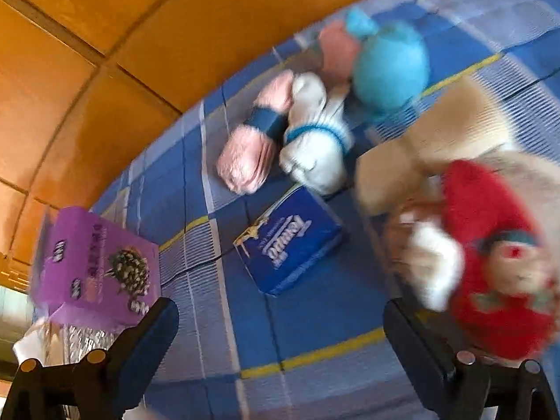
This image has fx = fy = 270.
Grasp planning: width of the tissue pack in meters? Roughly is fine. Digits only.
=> 0.07
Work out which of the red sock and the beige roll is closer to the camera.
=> red sock
